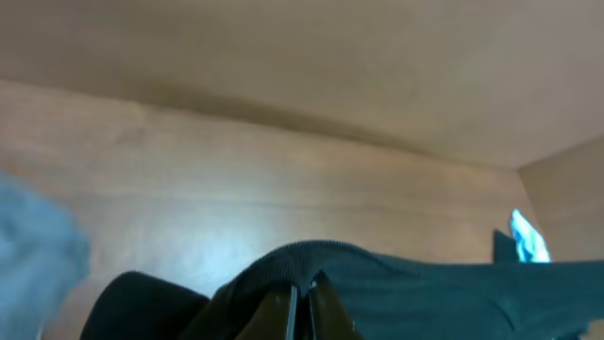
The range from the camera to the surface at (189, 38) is 0.406m.
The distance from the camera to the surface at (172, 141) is 0.521m.
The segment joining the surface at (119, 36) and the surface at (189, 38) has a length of 0.088m.
